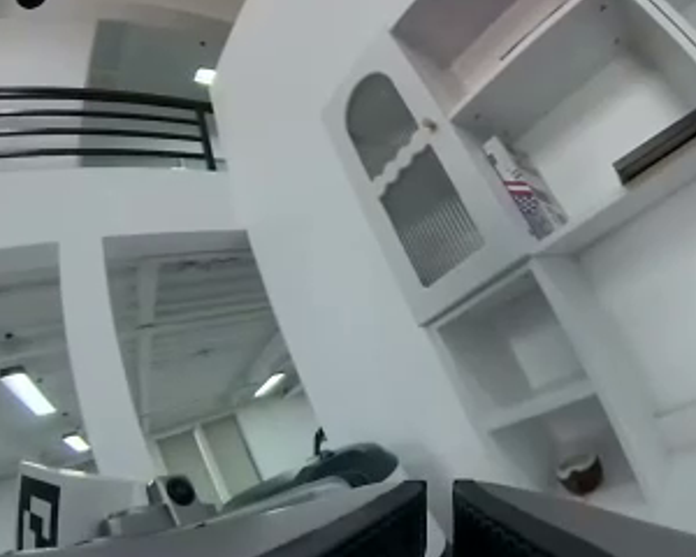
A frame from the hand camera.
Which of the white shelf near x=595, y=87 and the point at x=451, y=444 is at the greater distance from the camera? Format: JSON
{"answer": "point at x=451, y=444"}
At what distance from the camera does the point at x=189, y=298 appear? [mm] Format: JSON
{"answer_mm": 2701}
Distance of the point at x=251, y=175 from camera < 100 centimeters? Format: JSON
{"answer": false}
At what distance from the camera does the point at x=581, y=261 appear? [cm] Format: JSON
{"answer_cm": 66.8}
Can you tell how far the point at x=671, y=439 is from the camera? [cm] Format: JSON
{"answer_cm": 48.8}
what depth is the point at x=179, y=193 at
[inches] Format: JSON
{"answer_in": 79.5}
